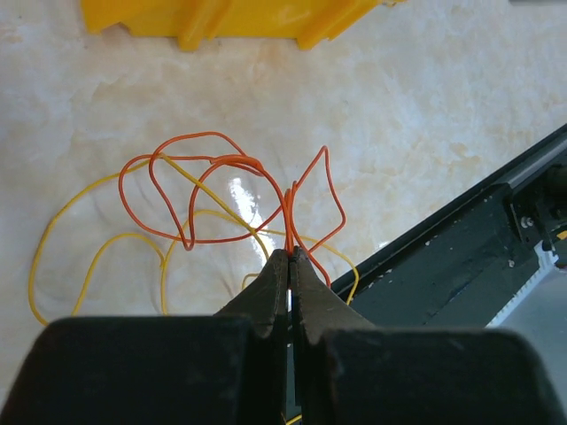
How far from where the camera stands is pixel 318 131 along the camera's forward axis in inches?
10.64

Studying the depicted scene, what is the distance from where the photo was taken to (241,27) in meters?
0.220

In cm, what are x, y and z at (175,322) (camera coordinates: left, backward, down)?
(1.1, -3.4, 1.1)

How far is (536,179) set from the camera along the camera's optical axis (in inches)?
15.90

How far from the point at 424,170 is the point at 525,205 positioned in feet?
0.514

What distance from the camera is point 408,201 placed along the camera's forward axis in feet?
1.036

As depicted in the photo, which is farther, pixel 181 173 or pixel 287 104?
pixel 287 104

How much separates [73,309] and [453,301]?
0.314m

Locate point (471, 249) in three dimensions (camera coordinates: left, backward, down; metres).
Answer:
(-0.188, -0.352, 0.037)

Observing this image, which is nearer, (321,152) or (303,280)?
(303,280)

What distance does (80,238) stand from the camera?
0.628ft

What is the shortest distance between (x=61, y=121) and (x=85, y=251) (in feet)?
0.238

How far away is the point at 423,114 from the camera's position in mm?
328

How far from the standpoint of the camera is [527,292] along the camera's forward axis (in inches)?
15.58

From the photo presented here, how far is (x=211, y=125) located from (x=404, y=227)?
19.0 centimetres

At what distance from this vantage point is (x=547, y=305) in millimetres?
416

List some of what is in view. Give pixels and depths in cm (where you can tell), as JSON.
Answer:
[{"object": "yellow bin", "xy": [240, 18], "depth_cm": 20.5}, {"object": "orange cable", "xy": [237, 159]}, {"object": "orange strand", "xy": [291, 222]}, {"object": "black rail", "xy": [461, 257], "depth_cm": 34.4}, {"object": "yellow cable", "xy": [134, 235]}, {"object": "pale marbled table", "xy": [425, 116], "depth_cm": 33.0}]
